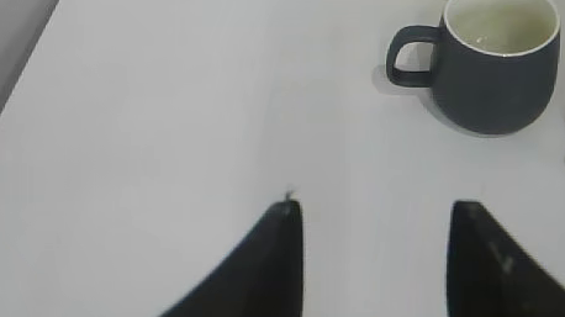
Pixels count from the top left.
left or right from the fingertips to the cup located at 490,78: right
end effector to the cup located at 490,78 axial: 27 centimetres
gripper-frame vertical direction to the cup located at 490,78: down
